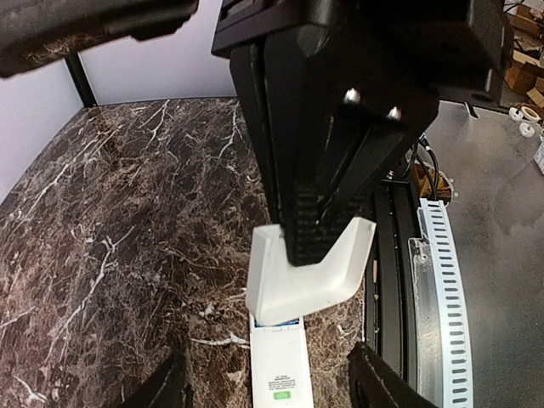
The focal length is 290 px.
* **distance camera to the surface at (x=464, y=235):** 33.2 centimeters
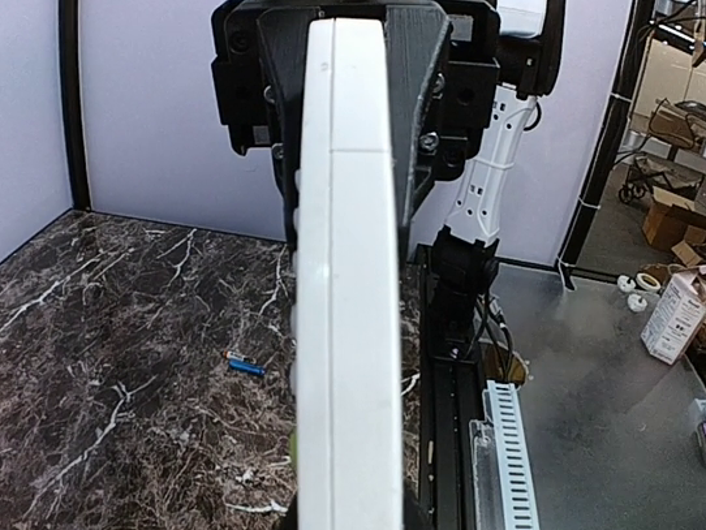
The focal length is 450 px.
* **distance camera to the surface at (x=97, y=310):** 55.9 centimeters
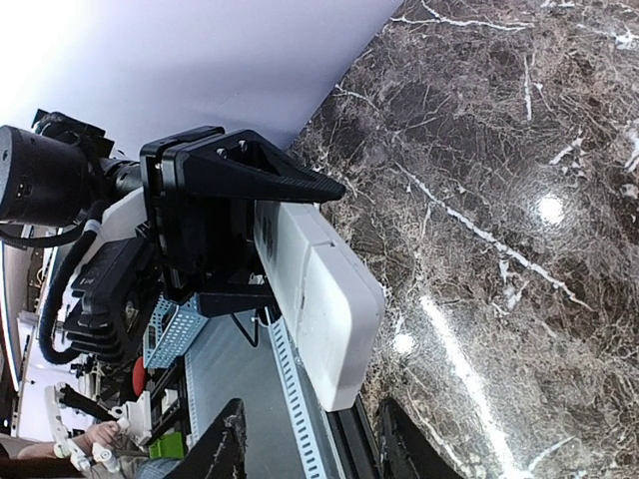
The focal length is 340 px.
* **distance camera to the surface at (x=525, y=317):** 23.6 centimeters
